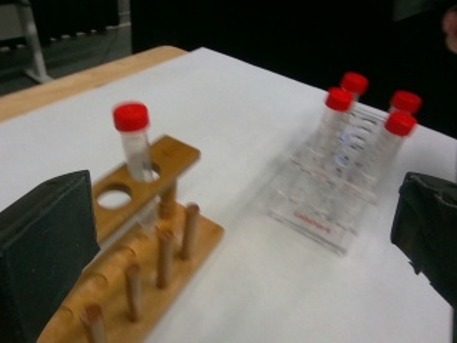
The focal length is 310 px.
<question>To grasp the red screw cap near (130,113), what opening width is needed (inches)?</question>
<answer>0.8 in.</answer>
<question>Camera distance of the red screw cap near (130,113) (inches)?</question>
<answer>7.1 in.</answer>
